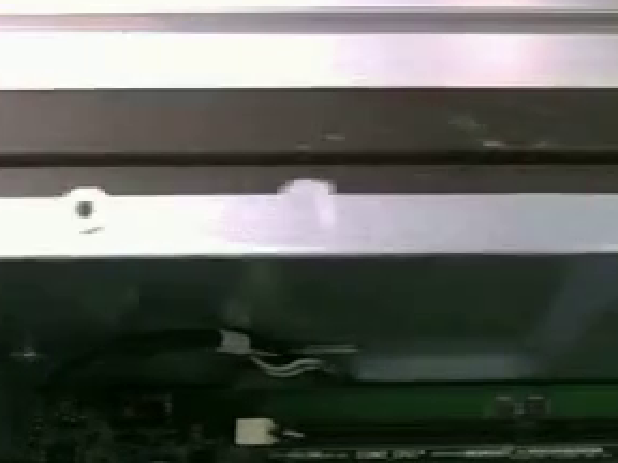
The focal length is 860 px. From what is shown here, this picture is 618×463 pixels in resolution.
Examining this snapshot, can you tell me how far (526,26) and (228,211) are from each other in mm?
224

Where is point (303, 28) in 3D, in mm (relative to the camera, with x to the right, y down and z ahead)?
(-1, -69, 298)

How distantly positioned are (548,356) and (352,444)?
0.059m

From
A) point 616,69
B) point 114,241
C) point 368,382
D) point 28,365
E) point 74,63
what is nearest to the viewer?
point 114,241

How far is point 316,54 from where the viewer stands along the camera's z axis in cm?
29.5

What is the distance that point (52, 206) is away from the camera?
94 millimetres

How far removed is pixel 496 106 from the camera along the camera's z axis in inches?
3.53

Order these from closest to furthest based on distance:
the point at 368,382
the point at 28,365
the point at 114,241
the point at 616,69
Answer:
1. the point at 114,241
2. the point at 28,365
3. the point at 368,382
4. the point at 616,69

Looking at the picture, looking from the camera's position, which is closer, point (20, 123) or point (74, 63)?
point (20, 123)

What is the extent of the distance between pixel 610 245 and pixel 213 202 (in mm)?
42

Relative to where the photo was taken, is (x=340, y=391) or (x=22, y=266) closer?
(x=22, y=266)

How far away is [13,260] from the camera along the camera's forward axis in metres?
0.095

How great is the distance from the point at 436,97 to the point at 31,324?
0.381 feet

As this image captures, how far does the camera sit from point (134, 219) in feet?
0.304

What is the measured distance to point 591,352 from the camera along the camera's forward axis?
195mm

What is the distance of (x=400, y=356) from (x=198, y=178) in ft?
0.404

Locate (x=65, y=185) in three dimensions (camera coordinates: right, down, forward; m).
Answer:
(-0.025, -0.005, 0.095)

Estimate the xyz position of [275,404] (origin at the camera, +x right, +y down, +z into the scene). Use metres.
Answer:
(-0.009, 0.047, 0.232)

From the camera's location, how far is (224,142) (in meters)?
0.093

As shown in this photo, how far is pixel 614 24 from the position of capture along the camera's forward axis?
0.934ft

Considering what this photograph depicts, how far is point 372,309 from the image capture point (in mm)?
166

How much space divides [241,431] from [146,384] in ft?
0.108
